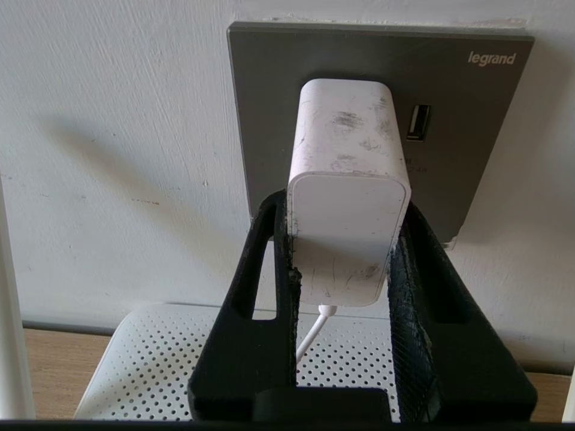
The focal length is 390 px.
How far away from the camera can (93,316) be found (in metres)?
0.241

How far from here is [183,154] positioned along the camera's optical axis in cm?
15.5

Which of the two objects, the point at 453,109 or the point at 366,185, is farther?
the point at 453,109

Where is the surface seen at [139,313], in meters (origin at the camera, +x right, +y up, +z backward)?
(-0.081, -0.054, -0.217)

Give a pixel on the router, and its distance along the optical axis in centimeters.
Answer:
(147, 366), 19.0 centimeters

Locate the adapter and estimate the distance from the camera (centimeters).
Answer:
[347, 197], 9.7 centimeters

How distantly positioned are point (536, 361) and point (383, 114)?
0.184m

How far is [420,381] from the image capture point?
76 millimetres

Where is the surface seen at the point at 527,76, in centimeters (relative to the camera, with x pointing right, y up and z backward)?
(7.3, 4.2, -11.6)

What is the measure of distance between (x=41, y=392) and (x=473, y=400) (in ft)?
0.812

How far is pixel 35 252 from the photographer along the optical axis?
21.0cm

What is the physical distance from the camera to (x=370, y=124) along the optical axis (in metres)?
0.105

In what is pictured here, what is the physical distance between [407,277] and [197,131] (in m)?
0.094

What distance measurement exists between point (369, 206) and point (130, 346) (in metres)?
0.159

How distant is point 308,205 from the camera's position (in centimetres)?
10.0

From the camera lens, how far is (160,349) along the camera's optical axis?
0.647ft

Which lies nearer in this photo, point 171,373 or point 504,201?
point 504,201

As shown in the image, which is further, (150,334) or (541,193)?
(150,334)

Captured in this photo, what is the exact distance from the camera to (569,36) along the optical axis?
0.353 ft

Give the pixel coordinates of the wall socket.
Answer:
[458, 144]
